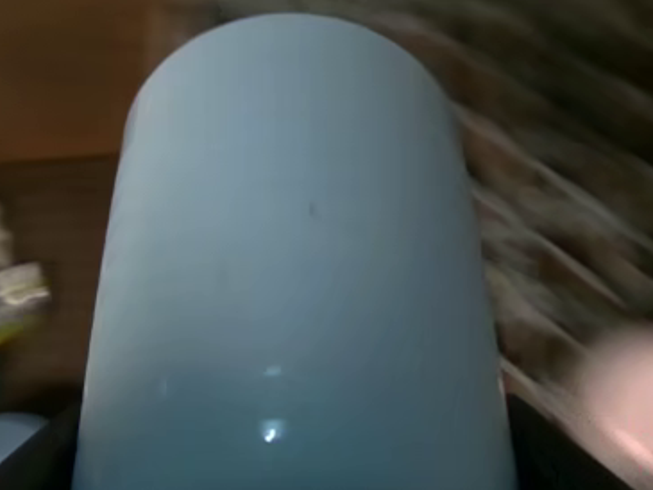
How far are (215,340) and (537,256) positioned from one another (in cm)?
33.8

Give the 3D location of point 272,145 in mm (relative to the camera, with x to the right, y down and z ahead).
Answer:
(-8, -14, 84)

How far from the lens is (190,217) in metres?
0.081

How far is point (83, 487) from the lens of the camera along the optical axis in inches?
2.88

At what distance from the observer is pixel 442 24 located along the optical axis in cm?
43.4

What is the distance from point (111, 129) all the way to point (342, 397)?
19.96 inches

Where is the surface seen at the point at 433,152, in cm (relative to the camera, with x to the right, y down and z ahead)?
(1.7, -1.5, 9.5)

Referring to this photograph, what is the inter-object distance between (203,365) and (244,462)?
0.041 feet

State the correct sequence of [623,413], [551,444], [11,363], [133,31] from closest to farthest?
[551,444], [623,413], [11,363], [133,31]

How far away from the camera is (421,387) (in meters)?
0.073

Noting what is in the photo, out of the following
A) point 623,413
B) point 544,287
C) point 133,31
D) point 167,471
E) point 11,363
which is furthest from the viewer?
point 133,31

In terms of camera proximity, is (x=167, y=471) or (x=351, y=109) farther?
(x=351, y=109)

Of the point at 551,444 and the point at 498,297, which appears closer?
the point at 551,444

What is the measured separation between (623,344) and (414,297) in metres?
0.319

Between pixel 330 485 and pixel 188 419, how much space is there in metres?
0.018

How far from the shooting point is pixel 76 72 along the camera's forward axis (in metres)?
0.551

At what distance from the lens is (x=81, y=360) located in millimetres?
464

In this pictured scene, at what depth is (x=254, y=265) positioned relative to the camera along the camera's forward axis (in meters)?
0.075

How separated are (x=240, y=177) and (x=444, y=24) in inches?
15.65

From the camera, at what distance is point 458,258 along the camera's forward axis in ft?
0.293

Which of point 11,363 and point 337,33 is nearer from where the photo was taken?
point 337,33

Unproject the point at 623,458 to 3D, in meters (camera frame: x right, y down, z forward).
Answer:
(0.167, 0.120, 0.334)

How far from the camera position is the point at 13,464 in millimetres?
76
